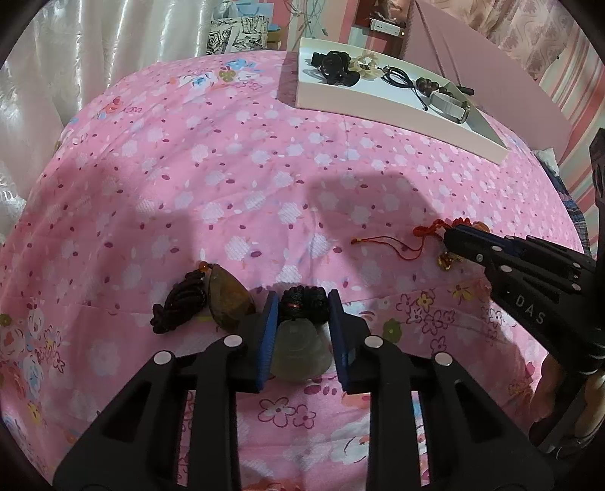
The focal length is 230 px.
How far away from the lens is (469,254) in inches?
5.14

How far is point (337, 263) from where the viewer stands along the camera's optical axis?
142mm

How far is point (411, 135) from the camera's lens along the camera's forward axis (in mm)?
233

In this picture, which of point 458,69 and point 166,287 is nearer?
point 166,287

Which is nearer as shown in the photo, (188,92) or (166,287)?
(166,287)

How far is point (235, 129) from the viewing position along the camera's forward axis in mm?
190

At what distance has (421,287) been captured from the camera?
142 millimetres

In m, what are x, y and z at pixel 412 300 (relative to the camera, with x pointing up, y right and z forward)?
(-0.039, 0.072, 0.136)

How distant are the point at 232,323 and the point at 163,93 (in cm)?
27.8

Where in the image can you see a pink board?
(473, 57)

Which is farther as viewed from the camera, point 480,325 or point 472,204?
point 472,204

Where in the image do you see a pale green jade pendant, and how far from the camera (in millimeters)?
[299, 351], 102 millimeters

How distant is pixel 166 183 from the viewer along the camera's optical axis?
151 millimetres

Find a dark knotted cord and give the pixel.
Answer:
(303, 302)

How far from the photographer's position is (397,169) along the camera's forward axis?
19.7 centimetres

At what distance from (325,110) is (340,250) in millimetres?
168

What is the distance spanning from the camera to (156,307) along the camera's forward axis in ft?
0.332

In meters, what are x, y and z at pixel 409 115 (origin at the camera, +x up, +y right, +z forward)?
(0.144, 0.123, 0.218)

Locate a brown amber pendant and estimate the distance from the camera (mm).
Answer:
[227, 298], 114 mm

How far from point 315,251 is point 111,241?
0.143 metres

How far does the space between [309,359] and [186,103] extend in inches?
10.24
